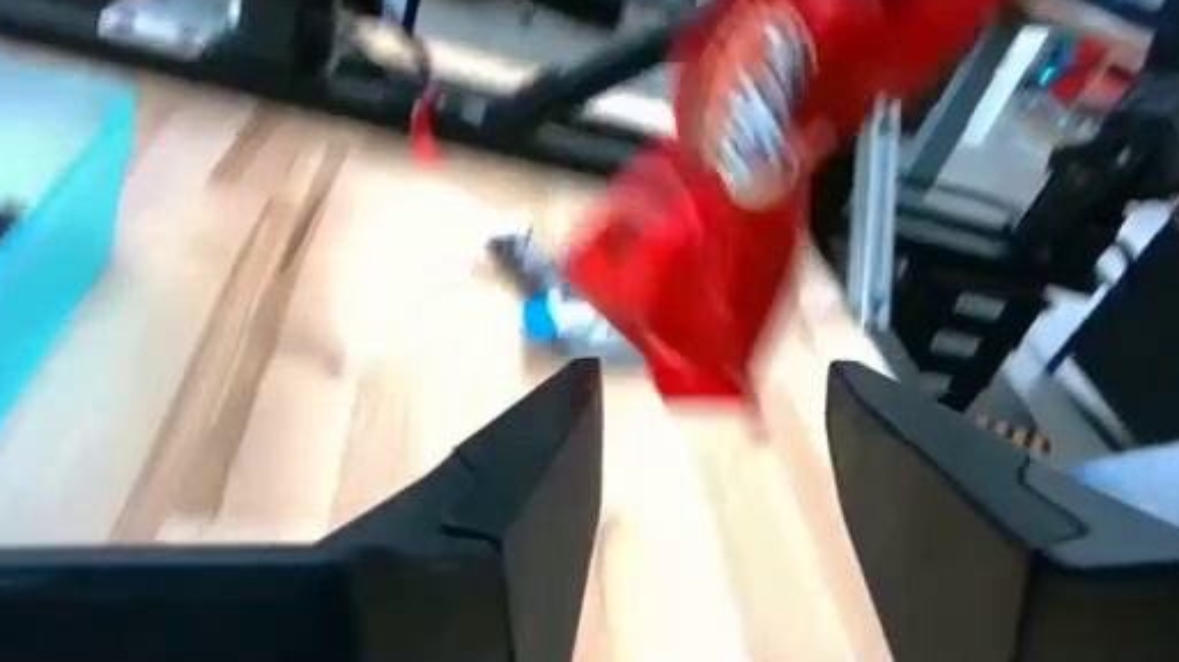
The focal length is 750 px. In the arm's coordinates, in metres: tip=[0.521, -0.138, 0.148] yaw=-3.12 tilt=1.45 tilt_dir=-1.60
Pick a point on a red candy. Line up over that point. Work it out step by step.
Red candy: at (748, 141)
Where the gripper would land: (718, 391)
Offset right in the picture ≈ -0.009 m (measured in the arm's xy plane; from this camera angle, the point appears right of the landing spot)
Offset up in the picture ≈ 0.008 m
Picture right, in the arm's axes = (cos(yaw), sin(yaw)) = (cos(-3.12), sin(-3.12)) = (-1.000, -0.022)
Picture up, in the arm's axes = (-sin(yaw), cos(yaw)) = (0.022, -1.000)
Move = offset right × picture right + offset up × picture up = -0.009 × (-1.000, -0.022) + 0.008 × (0.022, -1.000) = (0.009, -0.008) m
New position = tip + move = (0.521, -0.138) + (0.009, -0.008) = (0.530, -0.146) m
Length of the move = √(0.009² + (-0.008)²) = 0.012 m
Already lined up (within 0.02 m)? 0.012 < 0.02, so yes
